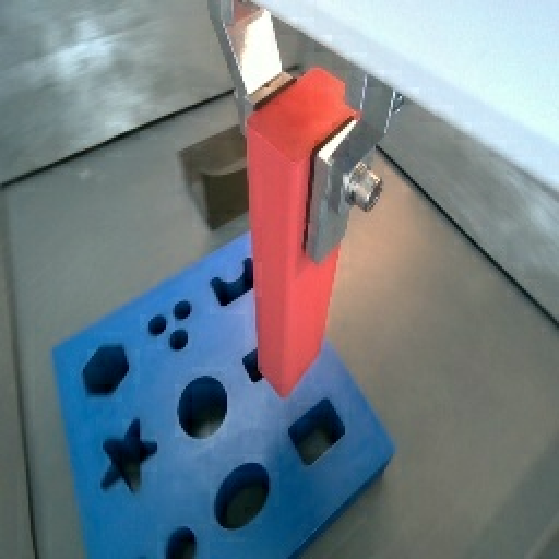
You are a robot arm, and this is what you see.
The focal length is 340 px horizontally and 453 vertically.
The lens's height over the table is thirteen inches.
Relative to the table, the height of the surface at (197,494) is two inches.
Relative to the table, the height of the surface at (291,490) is two inches.
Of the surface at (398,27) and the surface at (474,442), the surface at (474,442) is lower.
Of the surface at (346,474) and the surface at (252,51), the surface at (252,51) is higher.
